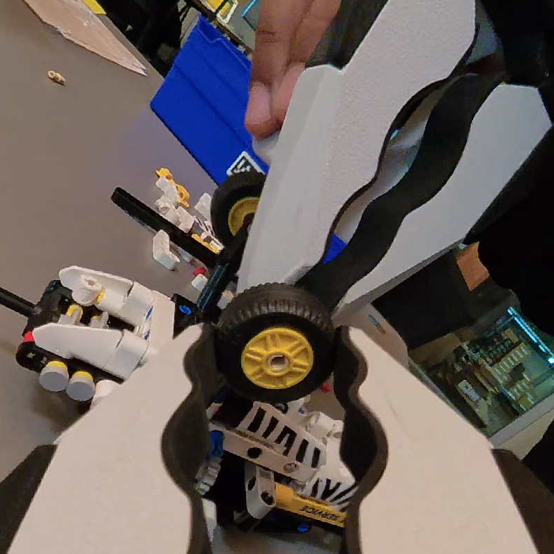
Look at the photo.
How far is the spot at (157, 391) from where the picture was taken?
~10.4cm.
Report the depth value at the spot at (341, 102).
~13.7cm.
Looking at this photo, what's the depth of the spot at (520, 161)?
~17.0cm.
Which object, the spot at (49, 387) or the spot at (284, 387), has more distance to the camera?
The spot at (49, 387).
